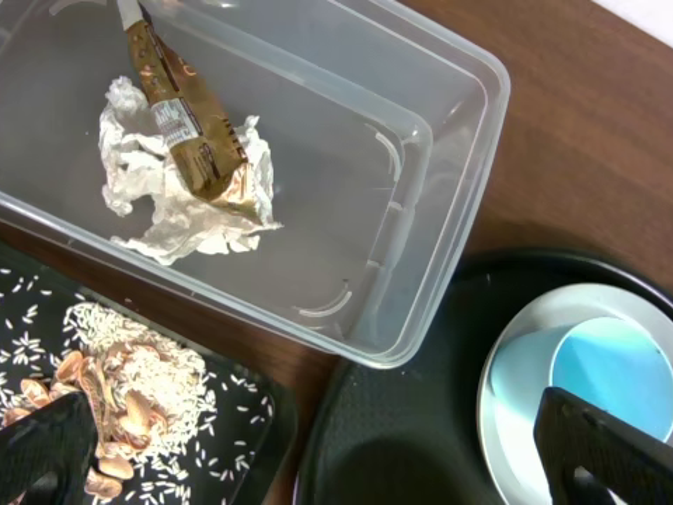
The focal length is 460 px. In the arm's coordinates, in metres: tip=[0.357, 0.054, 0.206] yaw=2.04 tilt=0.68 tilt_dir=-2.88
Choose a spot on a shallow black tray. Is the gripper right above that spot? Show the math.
Shallow black tray: at (394, 453)
Going straight down, the gripper lands at: (263, 369)
Gap right in the picture ≈ 0.090 m
Gap up in the picture ≈ -0.056 m
Picture right, in the arm's axes = (cos(yaw), sin(yaw)) = (cos(2.04), sin(2.04)) = (-0.452, 0.892)
Picture up, in the arm's axes = (-sin(yaw), cos(yaw)) = (-0.892, -0.452)
Move = gap right * picture right + gap up * picture up = 0.090 * (-0.452, 0.892) + (-0.056) * (-0.892, -0.452) = (0.009, 0.106) m
New position = tip + move = (0.357, 0.054) + (0.009, 0.106) = (0.366, 0.160) m
Length of the move = sqrt(0.009^2 + 0.106^2) = 0.106 m
Lined up (within 0.02 m)? 0.106 >= 0.02, so no
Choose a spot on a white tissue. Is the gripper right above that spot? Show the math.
White tissue: at (195, 226)
Going straight down, the gripper lands at: (263, 369)
Gap right in the picture ≈ -0.045 m
Gap up in the picture ≈ 0.082 m
Picture right, in the arm's axes = (cos(yaw), sin(yaw)) = (cos(2.04), sin(2.04)) = (-0.452, 0.892)
Picture up, in the arm's axes = (-sin(yaw), cos(yaw)) = (-0.892, -0.452)
Move = gap right * picture right + gap up * picture up = -0.045 * (-0.452, 0.892) + 0.082 * (-0.892, -0.452) = (-0.053, -0.077) m
New position = tip + move = (0.357, 0.054) + (-0.053, -0.077) = (0.304, -0.023) m
Length of the move = sqrt((-0.053)^2 + (-0.077)^2) = 0.093 m
Lined up (within 0.02 m)? 0.093 >= 0.02, so no
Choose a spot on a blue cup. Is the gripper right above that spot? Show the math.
Blue cup: at (596, 358)
Going straight down, the gripper lands at: (263, 369)
Gap right in the picture ≈ 0.205 m
Gap up in the picture ≈ 0.009 m
Picture right, in the arm's axes = (cos(yaw), sin(yaw)) = (cos(2.04), sin(2.04)) = (-0.452, 0.892)
Picture up, in the arm's axes = (-sin(yaw), cos(yaw)) = (-0.892, -0.452)
Move = gap right * picture right + gap up * picture up = 0.205 * (-0.452, 0.892) + 0.009 * (-0.892, -0.452) = (-0.101, 0.179) m
New position = tip + move = (0.357, 0.054) + (-0.101, 0.179) = (0.256, 0.233) m
Length of the move = sqrt((-0.101)^2 + 0.179^2) = 0.206 m
Lined up (within 0.02 m)? 0.206 >= 0.02, so no
